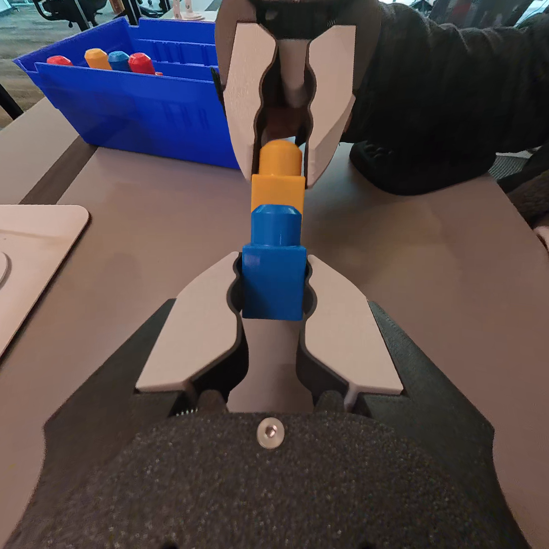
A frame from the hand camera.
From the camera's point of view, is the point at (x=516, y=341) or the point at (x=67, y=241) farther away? the point at (x=67, y=241)
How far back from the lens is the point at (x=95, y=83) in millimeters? approximately 265 mm
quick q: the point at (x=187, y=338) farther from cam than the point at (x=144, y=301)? no
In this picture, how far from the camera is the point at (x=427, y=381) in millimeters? approximately 64 mm
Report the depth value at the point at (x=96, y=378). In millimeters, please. approximately 62 mm
